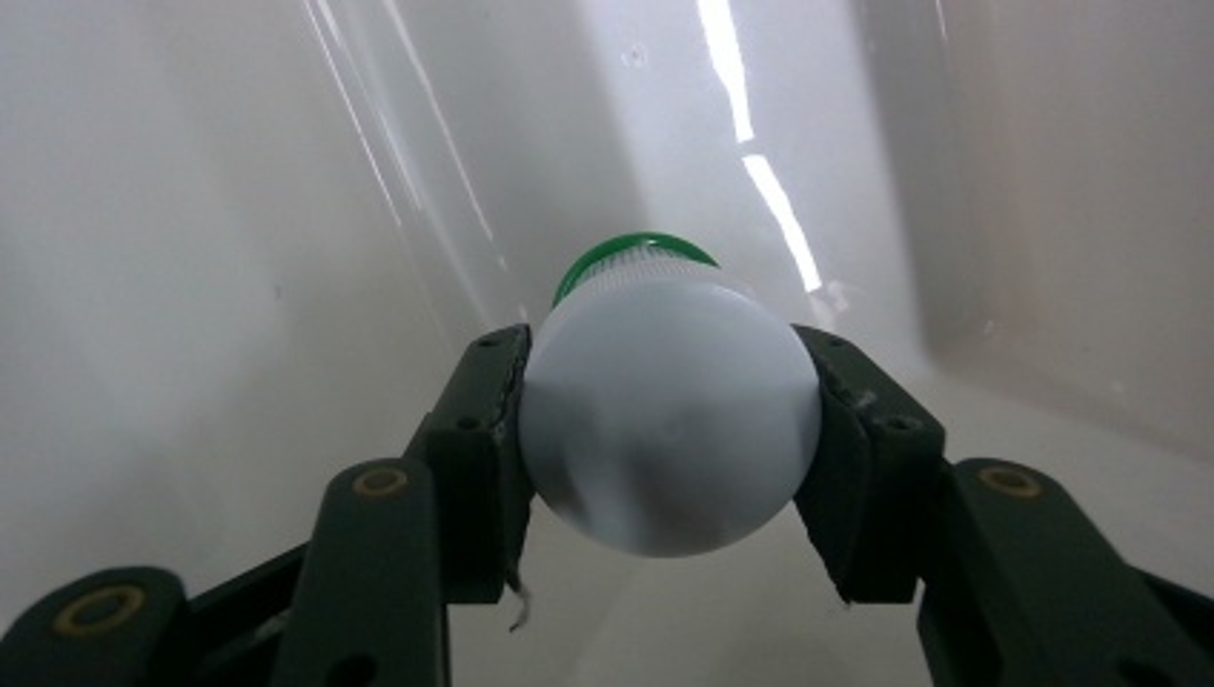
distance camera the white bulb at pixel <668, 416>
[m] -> 0.083m from the camera.
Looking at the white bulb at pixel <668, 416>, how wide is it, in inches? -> Just about 1.6in.
